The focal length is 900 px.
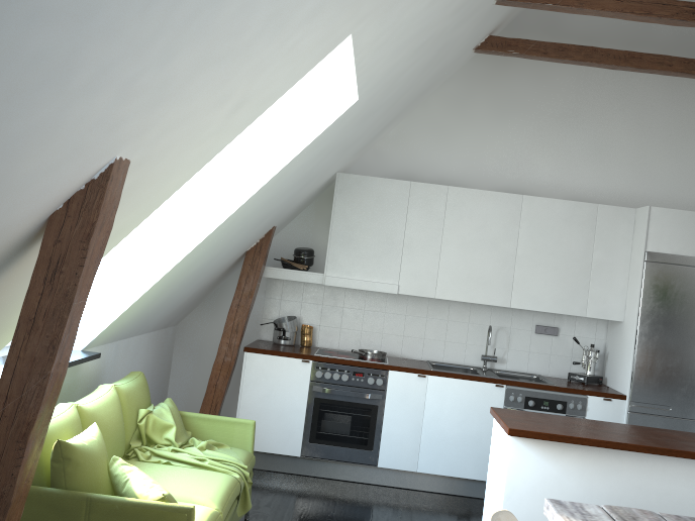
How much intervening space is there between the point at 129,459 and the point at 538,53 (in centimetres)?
446

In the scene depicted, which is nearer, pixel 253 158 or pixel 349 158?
pixel 253 158

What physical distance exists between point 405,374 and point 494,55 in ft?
8.84

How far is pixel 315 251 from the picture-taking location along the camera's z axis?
25.0 feet

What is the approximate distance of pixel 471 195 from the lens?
7.12 metres

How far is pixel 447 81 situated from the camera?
7.60 m

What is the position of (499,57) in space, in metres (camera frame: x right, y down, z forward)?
(1.30, -1.74, 7.59)

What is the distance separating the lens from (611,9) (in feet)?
19.0

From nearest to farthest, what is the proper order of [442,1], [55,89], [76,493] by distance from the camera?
[55,89]
[76,493]
[442,1]

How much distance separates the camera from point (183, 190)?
5.18 metres

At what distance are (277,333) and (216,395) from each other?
0.74 m

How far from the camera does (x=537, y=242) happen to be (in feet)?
23.3

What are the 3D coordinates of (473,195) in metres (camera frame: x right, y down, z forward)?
(1.00, -0.52, 7.13)

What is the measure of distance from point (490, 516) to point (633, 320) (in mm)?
4000

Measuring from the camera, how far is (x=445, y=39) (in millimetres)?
5736

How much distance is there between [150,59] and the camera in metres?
2.32

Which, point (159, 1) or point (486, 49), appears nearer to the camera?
point (159, 1)

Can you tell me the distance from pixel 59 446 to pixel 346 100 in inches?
100

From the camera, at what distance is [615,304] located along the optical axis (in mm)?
7076

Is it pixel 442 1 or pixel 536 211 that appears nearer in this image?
pixel 442 1

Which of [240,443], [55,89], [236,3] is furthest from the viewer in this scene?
[240,443]

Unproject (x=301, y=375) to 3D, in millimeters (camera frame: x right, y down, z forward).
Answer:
(-349, 870, 6866)

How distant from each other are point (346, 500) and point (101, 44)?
4.85 m
